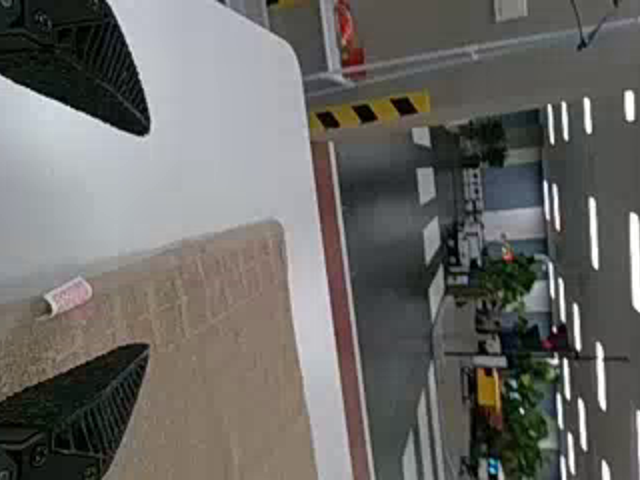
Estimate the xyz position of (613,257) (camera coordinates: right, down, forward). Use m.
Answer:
(4.463, 0.259, 6.567)

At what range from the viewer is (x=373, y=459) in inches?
140.62

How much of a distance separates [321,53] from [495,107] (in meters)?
0.92

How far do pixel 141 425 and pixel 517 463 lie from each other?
11.18 metres

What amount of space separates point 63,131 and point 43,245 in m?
0.07

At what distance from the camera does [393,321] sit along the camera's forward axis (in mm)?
4467

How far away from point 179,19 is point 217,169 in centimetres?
12.9

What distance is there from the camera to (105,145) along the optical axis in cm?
28.7

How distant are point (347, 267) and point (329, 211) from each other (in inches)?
18.77

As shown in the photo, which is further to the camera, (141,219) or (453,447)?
(453,447)

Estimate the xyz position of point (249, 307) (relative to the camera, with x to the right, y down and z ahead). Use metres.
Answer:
(-0.070, 0.066, 0.429)

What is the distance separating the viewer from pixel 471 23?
5.958 feet

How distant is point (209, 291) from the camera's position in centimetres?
37.3

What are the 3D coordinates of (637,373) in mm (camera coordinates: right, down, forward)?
(4237, 1780, 5760)

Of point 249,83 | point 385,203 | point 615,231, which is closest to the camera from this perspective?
point 249,83

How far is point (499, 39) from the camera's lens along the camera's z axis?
70.72 inches

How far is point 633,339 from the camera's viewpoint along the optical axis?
230.47 inches

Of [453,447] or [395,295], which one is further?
[453,447]

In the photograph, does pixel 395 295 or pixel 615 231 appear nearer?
pixel 395 295

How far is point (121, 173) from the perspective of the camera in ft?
0.98

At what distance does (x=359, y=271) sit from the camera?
3579 millimetres

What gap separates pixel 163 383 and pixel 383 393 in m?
3.94

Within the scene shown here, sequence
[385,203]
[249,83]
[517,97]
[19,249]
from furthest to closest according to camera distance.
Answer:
[385,203] → [517,97] → [249,83] → [19,249]
